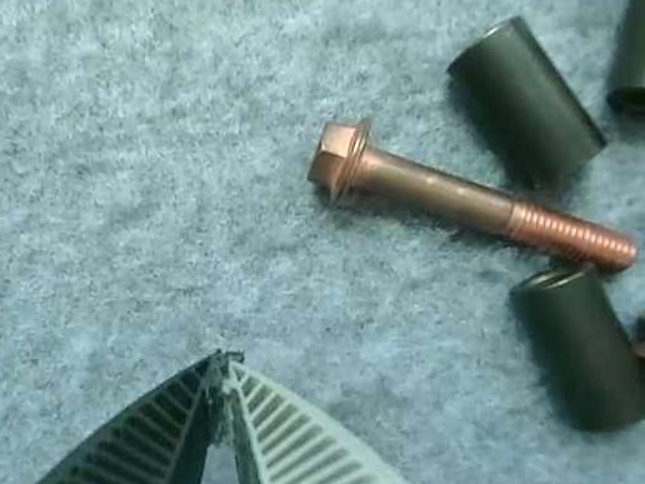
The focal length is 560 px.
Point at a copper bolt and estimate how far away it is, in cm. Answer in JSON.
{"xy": [458, 195], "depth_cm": 13.1}
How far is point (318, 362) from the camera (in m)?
0.142
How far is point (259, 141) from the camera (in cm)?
14.4
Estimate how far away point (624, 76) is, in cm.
12.2
